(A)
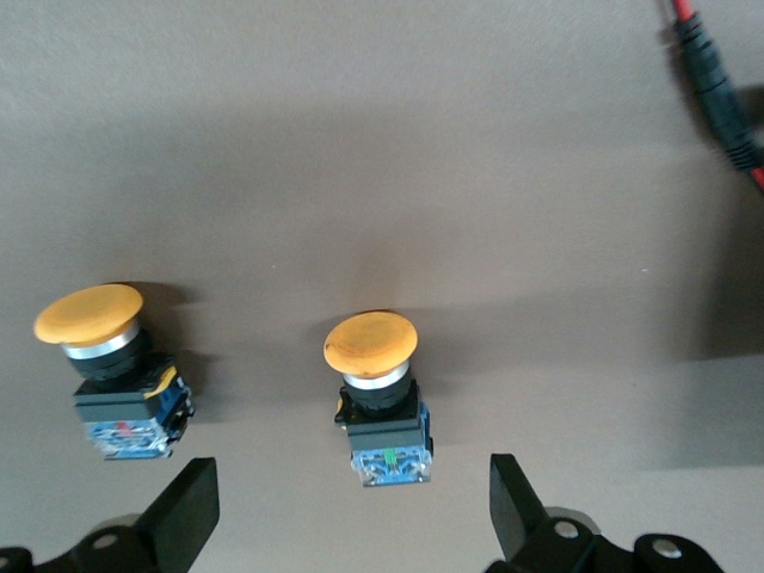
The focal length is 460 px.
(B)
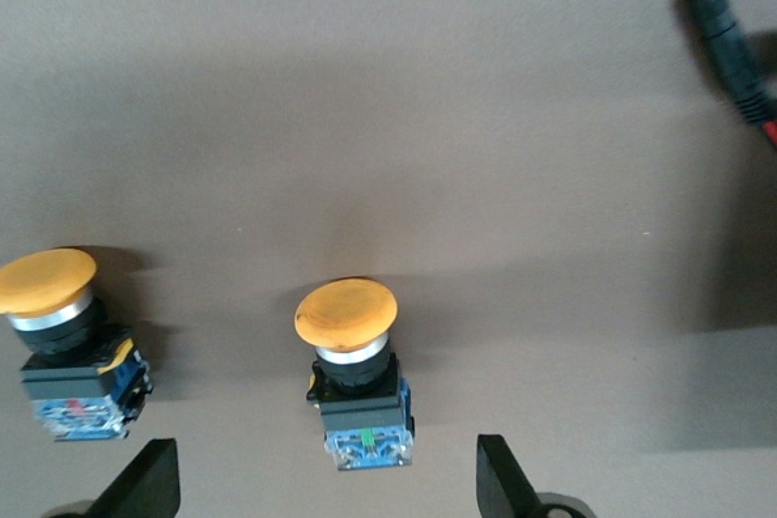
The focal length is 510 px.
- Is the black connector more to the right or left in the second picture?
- Right.
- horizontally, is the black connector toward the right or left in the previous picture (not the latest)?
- Right.
